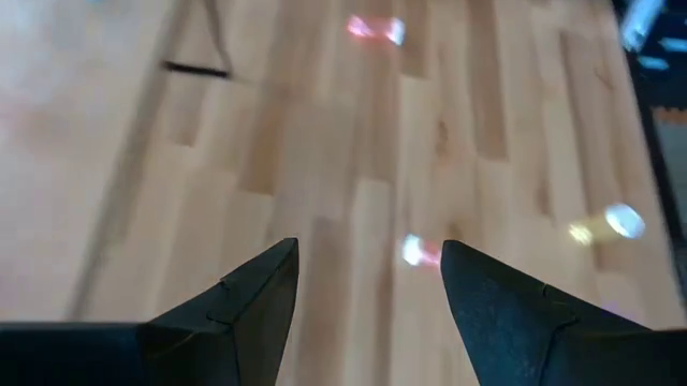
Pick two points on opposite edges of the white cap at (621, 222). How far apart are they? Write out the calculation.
Real size ≈ 2.6 cm
Endpoints: (615, 230), (634, 210)
Apparent size = sqrt((634 - 615)^2 + (230 - 210)^2) = 28 px
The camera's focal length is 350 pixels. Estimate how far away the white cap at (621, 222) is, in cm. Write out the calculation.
Distance = focal length * real size / apparent size = 350 * 2.6 / 28 = 32.5 cm
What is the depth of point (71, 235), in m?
0.332
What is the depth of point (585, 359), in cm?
5.4
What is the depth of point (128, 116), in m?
0.376
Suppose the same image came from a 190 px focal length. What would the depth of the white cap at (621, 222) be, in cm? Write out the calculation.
Distance = focal length * real size / apparent size = 190 * 2.6 / 28 = 17.6 cm
